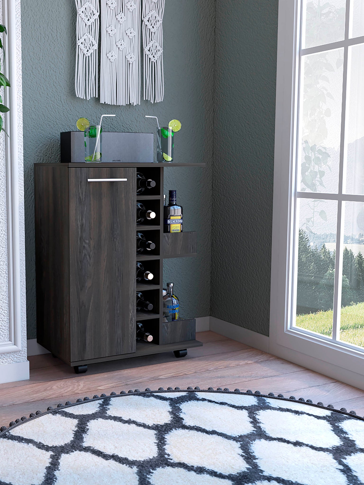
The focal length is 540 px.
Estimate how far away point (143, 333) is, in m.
2.854
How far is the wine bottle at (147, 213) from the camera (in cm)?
273.4
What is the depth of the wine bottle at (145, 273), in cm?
279.7
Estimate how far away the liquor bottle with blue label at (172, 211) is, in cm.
280.5
